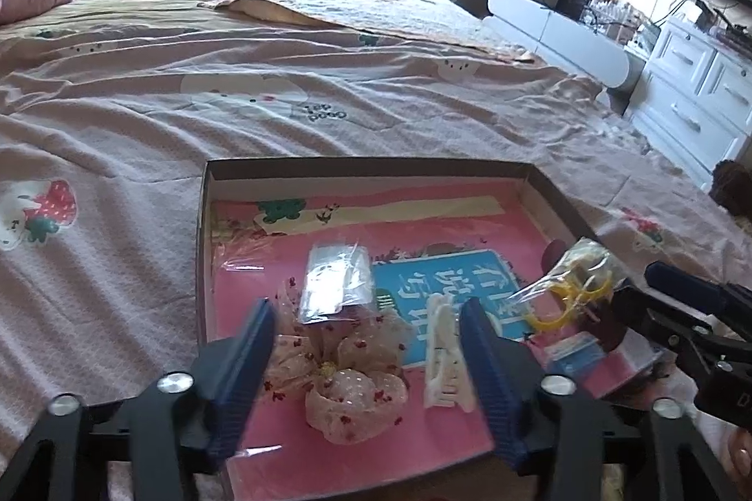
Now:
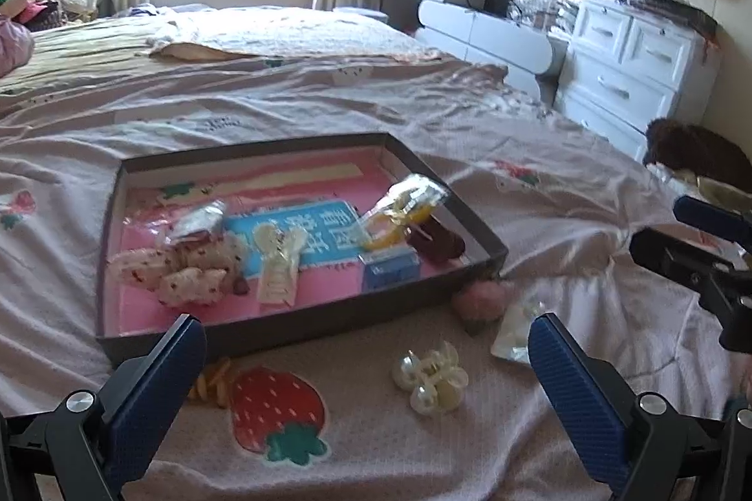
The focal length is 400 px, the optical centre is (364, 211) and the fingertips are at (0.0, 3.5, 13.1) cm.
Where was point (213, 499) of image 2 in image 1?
out of view
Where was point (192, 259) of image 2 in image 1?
[345, 352]
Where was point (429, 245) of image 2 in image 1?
[594, 326]
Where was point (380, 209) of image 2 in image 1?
[550, 278]
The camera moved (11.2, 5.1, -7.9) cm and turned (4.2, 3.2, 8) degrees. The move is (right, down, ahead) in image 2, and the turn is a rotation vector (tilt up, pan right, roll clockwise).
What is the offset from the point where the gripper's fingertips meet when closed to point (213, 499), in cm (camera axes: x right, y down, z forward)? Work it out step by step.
Same point in image 1: out of view, so can't triangulate
Depth: about 14.5 cm
Right of the camera: about -7.3 cm
Down from the camera: about 13.9 cm
Offset = (right, down, depth) - fingertips = (-7.3, 13.9, 14.5) - (0.0, 3.5, 13.1) = (-7.3, 10.4, 1.4) cm
Between the fingers? no
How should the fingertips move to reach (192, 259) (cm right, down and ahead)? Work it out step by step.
Same point in image 1: (345, 352)
Lens distortion: too large to triangulate
Depth: about 26.1 cm
Right of the camera: about -12.1 cm
Down from the camera: about 3.4 cm
Offset = (right, down, depth) - fingertips = (-12.1, 3.4, 26.1) - (0.0, 3.5, 13.1) = (-12.1, -0.1, 13.0) cm
Between the fingers? no
